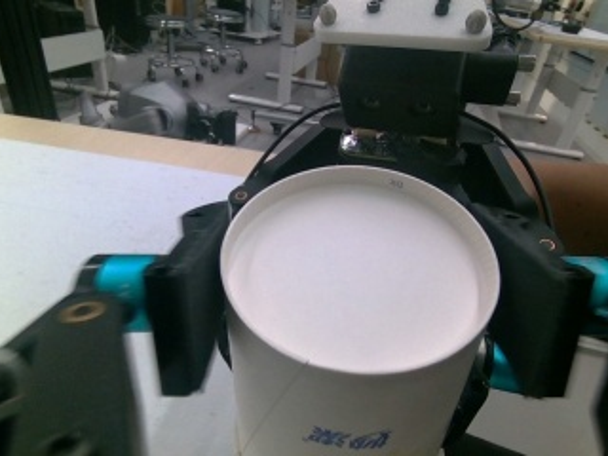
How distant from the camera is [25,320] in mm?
262

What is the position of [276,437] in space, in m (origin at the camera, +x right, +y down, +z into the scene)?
(-0.005, 0.042, 0.082)

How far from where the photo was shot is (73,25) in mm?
2371

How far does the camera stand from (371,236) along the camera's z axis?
8.9 cm

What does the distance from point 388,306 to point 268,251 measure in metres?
0.027

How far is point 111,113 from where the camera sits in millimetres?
2138

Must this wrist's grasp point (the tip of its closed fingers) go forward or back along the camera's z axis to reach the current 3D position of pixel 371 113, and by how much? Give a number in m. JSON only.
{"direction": "forward", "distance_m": 0.038}

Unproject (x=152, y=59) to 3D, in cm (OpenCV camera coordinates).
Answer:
(-117.6, -131.3, 322.7)

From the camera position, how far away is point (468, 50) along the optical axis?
0.393ft

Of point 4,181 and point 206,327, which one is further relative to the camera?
point 4,181

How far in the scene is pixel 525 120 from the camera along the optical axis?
3204mm

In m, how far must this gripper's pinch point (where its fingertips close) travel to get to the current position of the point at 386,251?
0.028

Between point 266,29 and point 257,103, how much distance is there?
8.882ft

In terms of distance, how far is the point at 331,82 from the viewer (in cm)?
333.3

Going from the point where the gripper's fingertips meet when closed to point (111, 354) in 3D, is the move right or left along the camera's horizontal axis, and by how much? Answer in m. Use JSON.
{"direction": "left", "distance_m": 0.039}

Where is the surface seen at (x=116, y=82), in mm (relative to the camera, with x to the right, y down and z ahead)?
(-1253, -976, 2777)

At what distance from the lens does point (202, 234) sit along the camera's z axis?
0.087 meters

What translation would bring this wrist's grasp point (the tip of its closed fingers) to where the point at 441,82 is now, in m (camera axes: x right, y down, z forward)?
(0.033, -0.055, 0.020)

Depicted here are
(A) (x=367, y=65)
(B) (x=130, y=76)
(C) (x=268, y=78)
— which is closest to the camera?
(A) (x=367, y=65)

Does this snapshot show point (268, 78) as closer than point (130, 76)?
No

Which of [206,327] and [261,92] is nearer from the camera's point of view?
[206,327]

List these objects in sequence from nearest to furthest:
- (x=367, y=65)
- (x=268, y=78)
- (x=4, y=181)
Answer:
(x=367, y=65)
(x=4, y=181)
(x=268, y=78)

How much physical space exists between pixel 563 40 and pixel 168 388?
283.0 cm

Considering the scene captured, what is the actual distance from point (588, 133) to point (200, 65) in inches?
123.34

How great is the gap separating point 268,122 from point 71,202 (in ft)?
7.050

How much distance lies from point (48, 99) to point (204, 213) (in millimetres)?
1383

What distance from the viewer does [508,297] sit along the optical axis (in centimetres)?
8.5
